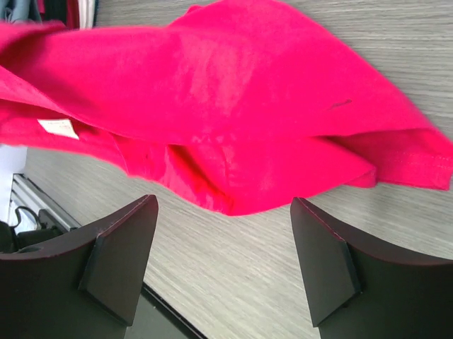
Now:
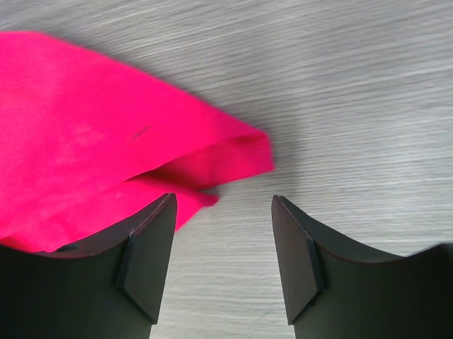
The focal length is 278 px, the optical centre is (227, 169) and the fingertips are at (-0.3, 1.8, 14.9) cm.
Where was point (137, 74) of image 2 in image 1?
[356, 57]
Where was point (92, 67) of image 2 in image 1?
[321, 40]
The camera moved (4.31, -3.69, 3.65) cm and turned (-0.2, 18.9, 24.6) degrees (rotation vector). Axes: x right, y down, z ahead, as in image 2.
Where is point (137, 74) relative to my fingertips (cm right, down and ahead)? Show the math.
Same point in image 1: (356, 57)
Lens distortion: small
Corrected for the turn = (356, 57) rotated by (0.2, -18.9, -24.6) degrees = (206, 41)
Shift in x = 206 - 137 = 69 px
Pixels from centre = 206 - 227 = -21 px
Depth = (focal length * move right - pixels from centre * move ahead) / shift = (278 * 4.31 - (-21) * 3.65) / 69 = (1198.18 - (-76.65)) / 69 = 1274.83 / 69 = 18.5 cm
Right of the camera = (x - centre x) * depth / focal length = (137 - 227) * 18.5 / 278 = -6.0 cm
Down from the camera = (y - centre y) * depth / focal length = (74 - 169) * 18.5 / 278 = -6.3 cm
Offset = (right, down, depth) - fingertips = (-6.0, -6.3, 18.5) - (-0.3, 1.8, 14.9) = (-5.7, -8.1, 3.6) cm
If I closed now, would that point be between the fingertips? no
